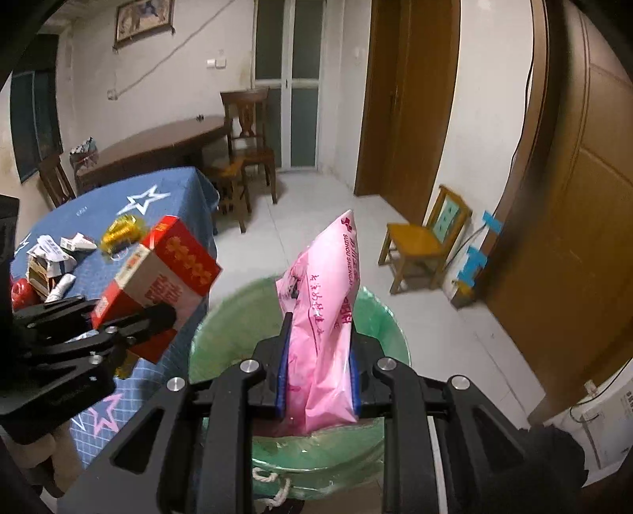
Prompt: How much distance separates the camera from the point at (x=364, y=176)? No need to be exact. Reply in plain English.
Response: The estimated depth of the point at (x=364, y=176) from the camera is 192 centimetres.

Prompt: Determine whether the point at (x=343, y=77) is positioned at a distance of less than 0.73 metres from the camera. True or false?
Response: False.

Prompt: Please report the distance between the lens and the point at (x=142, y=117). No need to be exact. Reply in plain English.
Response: Seen from the camera, the point at (x=142, y=117) lies at a depth of 142 centimetres.

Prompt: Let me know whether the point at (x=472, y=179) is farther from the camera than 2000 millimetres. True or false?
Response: False.

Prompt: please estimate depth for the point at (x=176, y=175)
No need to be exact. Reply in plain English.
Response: The point at (x=176, y=175) sits 54 centimetres from the camera.

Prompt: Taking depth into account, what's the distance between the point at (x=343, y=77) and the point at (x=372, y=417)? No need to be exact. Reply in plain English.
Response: Measured point to point, the point at (x=343, y=77) and the point at (x=372, y=417) are 236 centimetres apart.

